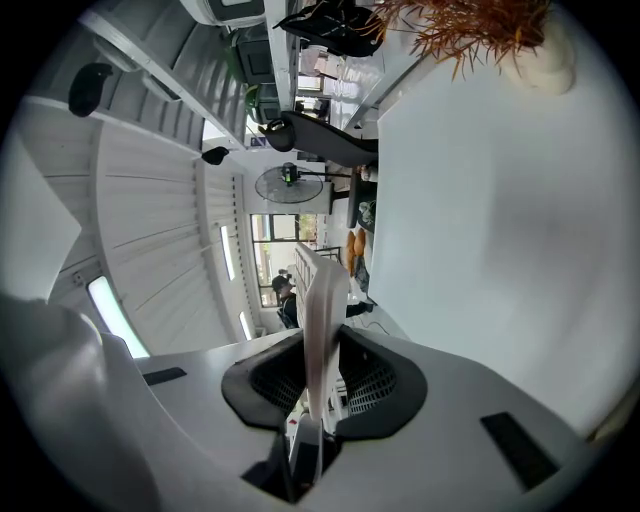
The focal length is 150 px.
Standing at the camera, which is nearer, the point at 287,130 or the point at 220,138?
the point at 287,130

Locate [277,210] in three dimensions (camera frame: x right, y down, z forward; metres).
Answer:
(-1.358, -1.302, 4.086)

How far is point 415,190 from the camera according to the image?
0.305 m

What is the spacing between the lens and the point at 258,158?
373.0cm

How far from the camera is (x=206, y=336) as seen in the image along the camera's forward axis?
2341 mm

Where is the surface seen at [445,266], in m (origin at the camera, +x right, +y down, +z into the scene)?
(0.228, 0.019, 0.243)

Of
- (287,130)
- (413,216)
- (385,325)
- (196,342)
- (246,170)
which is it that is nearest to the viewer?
(413,216)

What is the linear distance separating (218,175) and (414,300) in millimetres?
4395

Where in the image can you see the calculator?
(322, 300)

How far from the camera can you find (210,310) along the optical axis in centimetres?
263.9

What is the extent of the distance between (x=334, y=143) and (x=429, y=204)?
62.8cm

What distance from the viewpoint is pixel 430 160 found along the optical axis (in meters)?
0.247

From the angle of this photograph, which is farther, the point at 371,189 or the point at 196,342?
the point at 196,342

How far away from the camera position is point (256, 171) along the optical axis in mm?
3818

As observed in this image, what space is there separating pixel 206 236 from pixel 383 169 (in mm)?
3225

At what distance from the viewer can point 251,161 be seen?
372.7cm

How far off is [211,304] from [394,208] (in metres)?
3.681

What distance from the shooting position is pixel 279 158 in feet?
12.399
